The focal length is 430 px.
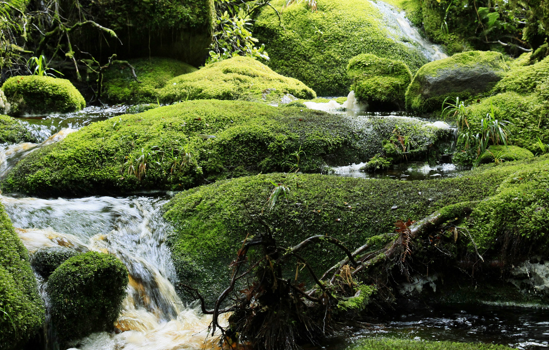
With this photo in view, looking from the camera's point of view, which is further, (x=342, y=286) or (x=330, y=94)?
(x=330, y=94)

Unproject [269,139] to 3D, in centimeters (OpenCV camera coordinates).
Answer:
(-7, -50, 604)

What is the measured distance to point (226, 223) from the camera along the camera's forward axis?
4257 mm

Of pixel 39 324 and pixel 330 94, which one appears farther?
pixel 330 94

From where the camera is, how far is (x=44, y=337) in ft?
10.3

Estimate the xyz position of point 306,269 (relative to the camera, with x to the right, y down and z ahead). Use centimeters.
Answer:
(29, 86, 384)

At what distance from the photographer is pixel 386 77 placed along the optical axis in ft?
28.8

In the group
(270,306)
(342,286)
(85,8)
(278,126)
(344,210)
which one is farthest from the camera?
(85,8)

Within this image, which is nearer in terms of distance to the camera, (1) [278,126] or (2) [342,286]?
(2) [342,286]

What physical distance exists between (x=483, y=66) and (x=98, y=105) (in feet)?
25.8

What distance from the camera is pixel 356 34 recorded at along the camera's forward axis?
13.3m

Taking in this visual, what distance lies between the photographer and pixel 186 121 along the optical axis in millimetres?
6469

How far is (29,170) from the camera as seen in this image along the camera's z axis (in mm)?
5666

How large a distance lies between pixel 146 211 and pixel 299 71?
29.2 feet

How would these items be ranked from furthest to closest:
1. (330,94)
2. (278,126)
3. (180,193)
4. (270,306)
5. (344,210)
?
(330,94)
(278,126)
(180,193)
(344,210)
(270,306)

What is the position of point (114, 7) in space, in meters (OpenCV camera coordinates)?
(-3.77, -3.96, 10.20)

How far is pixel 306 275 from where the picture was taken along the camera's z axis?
3790mm

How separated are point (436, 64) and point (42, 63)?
8187 mm

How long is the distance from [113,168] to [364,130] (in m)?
3.66

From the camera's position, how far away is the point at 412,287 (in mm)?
3491

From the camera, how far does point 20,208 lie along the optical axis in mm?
4837

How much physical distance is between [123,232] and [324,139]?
3.04 m

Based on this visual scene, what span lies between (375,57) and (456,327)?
23.2 feet
